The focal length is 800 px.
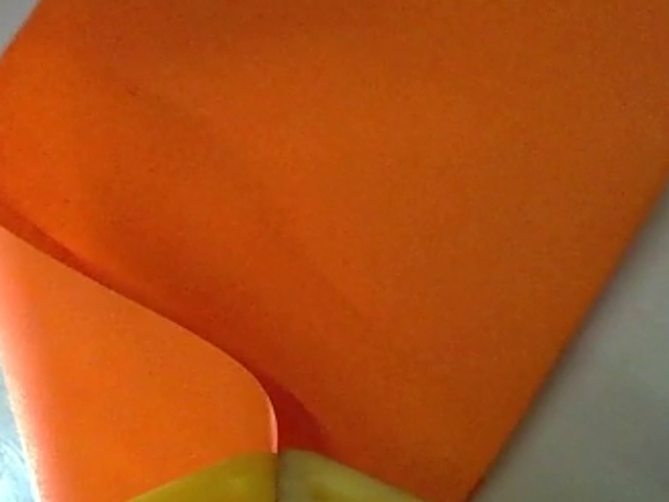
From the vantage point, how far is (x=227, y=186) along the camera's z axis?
0.100 metres

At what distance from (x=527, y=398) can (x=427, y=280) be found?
0.061ft

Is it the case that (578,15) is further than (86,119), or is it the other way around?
(86,119)

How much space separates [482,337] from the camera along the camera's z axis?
0.303 feet

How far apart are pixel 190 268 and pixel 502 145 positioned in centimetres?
4.4

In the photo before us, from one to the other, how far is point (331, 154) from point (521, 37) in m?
0.024

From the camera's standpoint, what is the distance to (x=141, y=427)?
11.1 cm

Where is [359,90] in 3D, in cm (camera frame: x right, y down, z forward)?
(0.3, -1.8, 9.0)

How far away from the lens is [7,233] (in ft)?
0.393

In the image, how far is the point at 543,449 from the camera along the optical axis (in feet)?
0.313

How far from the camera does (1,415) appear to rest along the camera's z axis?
0.158 metres

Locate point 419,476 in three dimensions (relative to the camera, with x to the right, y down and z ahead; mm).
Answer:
(10, 27, 100)

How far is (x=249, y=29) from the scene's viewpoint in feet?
0.318

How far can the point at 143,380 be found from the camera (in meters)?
0.111

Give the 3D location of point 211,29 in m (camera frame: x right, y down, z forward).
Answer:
(-0.016, -0.028, 0.100)

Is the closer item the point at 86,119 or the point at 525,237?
the point at 525,237

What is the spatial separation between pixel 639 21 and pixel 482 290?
0.032m

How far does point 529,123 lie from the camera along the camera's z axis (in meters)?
0.085

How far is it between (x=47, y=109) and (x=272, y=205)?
0.044m
